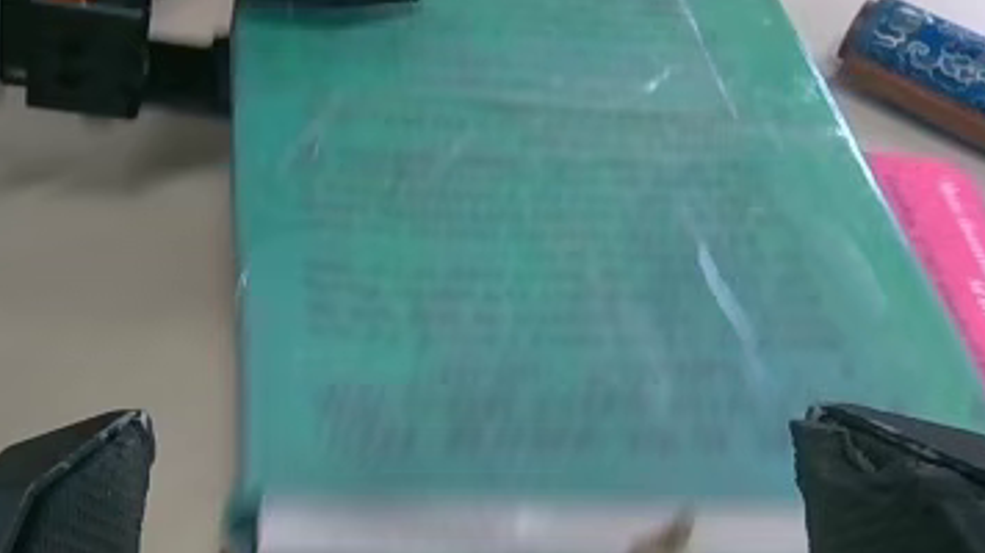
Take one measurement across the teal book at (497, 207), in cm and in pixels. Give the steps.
True size ≈ 14.9 cm
Opposite edges: (237, 205), (887, 210)
Apparent size = √((887 - 237)² + (210 - 205)²) = 650 px
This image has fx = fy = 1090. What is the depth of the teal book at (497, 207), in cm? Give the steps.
Distance = focal length · true size / apparent size = 1090 · 14.9 / 650 = 25.0 cm
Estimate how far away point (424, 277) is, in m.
0.22
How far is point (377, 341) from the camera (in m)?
0.21
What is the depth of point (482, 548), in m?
0.19
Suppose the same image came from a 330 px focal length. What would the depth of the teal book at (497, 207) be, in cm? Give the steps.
Distance = focal length · true size / apparent size = 330 · 14.9 / 650 = 7.6 cm
